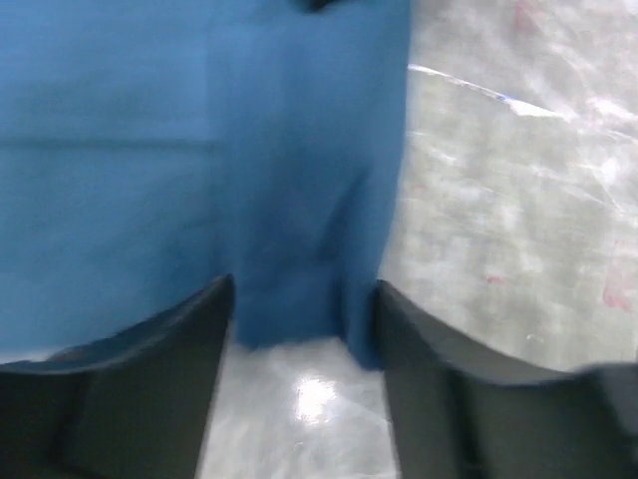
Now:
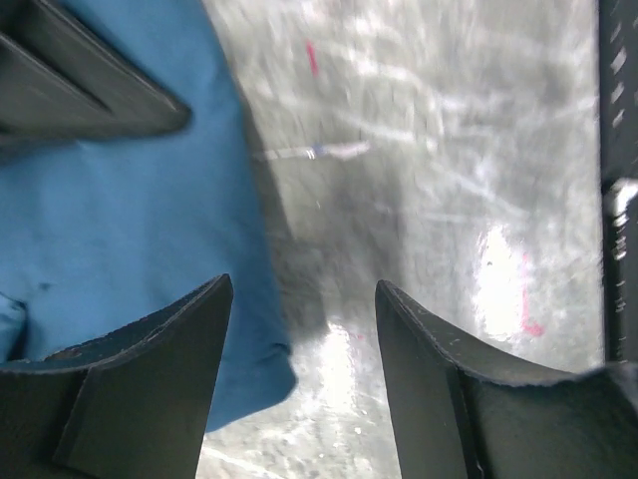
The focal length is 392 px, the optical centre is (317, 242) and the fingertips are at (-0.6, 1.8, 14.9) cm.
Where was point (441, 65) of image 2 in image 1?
[602, 73]
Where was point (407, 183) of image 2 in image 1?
[557, 155]
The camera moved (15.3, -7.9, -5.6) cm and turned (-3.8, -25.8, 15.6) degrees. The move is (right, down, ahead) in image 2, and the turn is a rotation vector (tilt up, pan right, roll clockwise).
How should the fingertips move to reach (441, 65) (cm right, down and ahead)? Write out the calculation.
Match in image 1: (602, 73)
Lens distortion: small
Corrected for the turn = (602, 73) rotated by (3.8, 25.8, -15.6) degrees = (948, -243)
Shift in x = 948 - 441 = 507 px
Pixels from centre = 948 - 317 = 631 px
Depth = (focal length · move right - pixels from centre · move ahead) / shift = (392 · 15.3 - 631 · (-5.6)) / 507 = (5997.6 - (-3533.6)) / 507 = 9531.2 / 507 = 18.8 cm
Right of the camera = (x - centre x) · depth / focal length = (441 - 317) · 18.8 / 392 = 5.9 cm
Down from the camera = (y - centre y) · depth / focal length = (65 - 242) · 18.8 / 392 = -8.5 cm
From the fingertips = (right, down, depth) - fingertips = (5.9, -8.5, 18.8) - (-0.6, 1.8, 14.9) = (6.5, -10.3, 3.9) cm
Between the fingers? no
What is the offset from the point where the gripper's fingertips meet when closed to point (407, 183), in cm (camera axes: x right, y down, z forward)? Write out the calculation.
Match in image 1: (557, 155)
Lens distortion: small
Corrected for the turn = (557, 155) rotated by (3.8, 25.8, -15.6) degrees = (871, -61)
Shift in x = 871 - 407 = 464 px
Pixels from centre = 871 - 317 = 554 px
Depth = (focal length · move right - pixels from centre · move ahead) / shift = (392 · 15.3 - 554 · (-5.6)) / 464 = (5997.6 - (-3102.4)) / 464 = 9100 / 464 = 19.6 cm
Right of the camera = (x - centre x) · depth / focal length = (407 - 317) · 19.6 / 392 = 4.5 cm
Down from the camera = (y - centre y) · depth / focal length = (183 - 242) · 19.6 / 392 = -3.0 cm
From the fingertips = (right, down, depth) - fingertips = (4.5, -3.0, 19.6) - (-0.6, 1.8, 14.9) = (5.1, -4.8, 4.7) cm
Between the fingers? no
